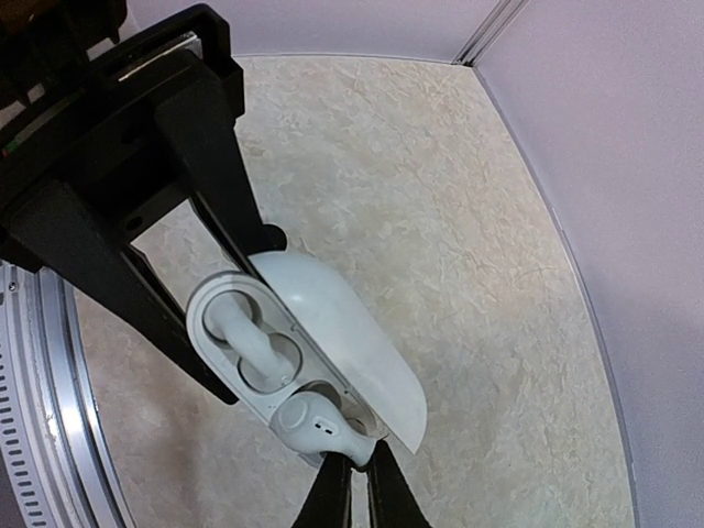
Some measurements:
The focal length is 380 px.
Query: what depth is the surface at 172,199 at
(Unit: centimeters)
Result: 12.9
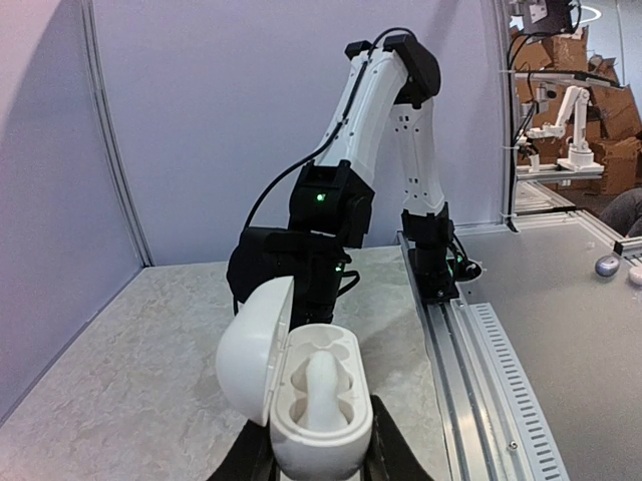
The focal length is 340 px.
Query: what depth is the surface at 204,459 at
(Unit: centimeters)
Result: 33.8
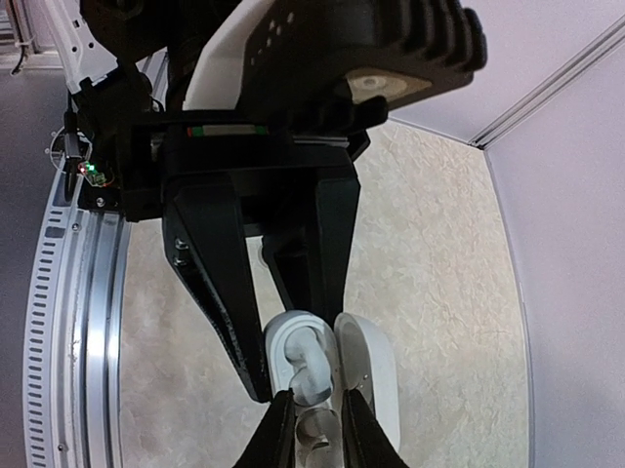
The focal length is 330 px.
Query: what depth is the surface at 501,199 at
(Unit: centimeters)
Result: 68.9
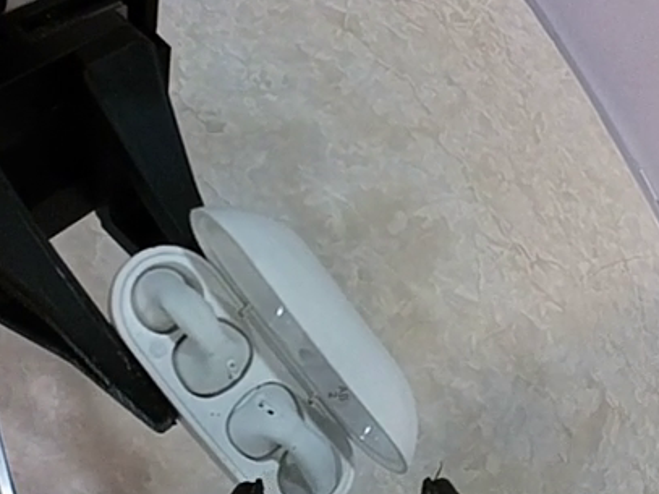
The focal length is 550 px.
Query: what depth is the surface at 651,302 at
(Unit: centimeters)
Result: 53.6
